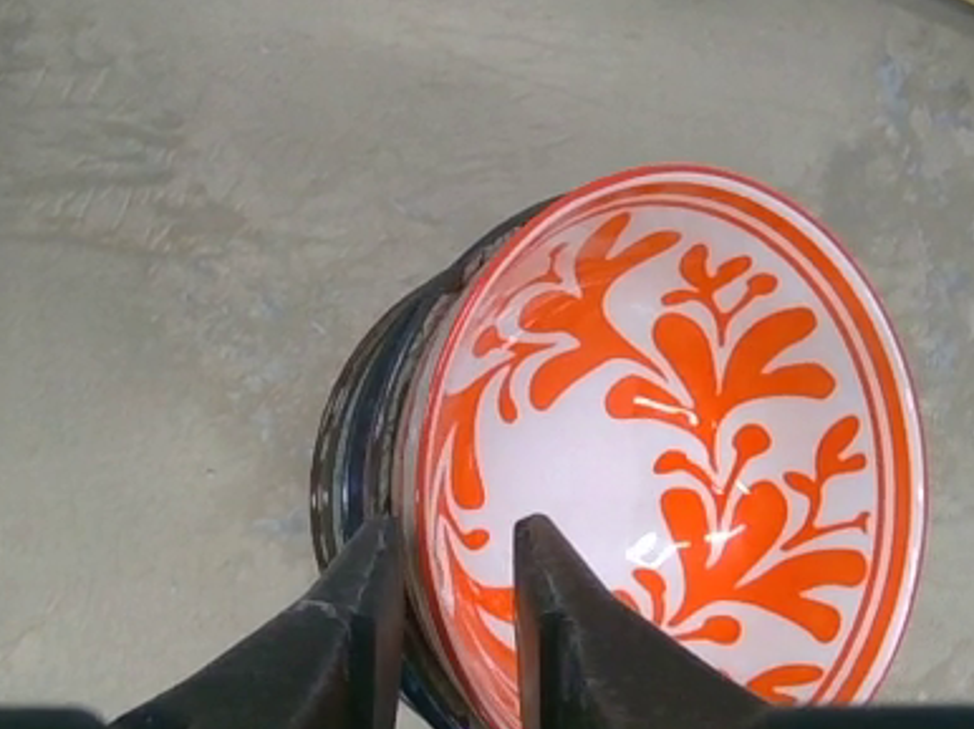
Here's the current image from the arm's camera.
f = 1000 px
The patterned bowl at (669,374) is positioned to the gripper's right.
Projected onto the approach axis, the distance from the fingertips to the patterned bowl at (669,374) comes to 0.064 metres.
